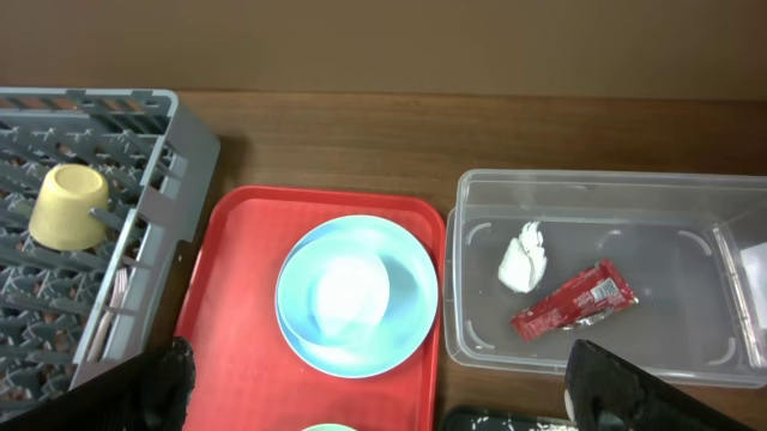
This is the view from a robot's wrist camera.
My fingers vs the red wrapper: how far apart, left to right?
Answer:
right 232 mm
Tell me the along-axis distance from the gripper's tips to the red wrapper.
Answer:
274 mm
Please estimate the fingertips' distance from the round light blue plate @ (363,359).
Answer:
353 mm
In order to align with the red tray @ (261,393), should the arm translate left or right?
Answer:
left
How deep is the red tray relative to the fingertips, in the gripper's pointing direction?
Answer:
231 mm
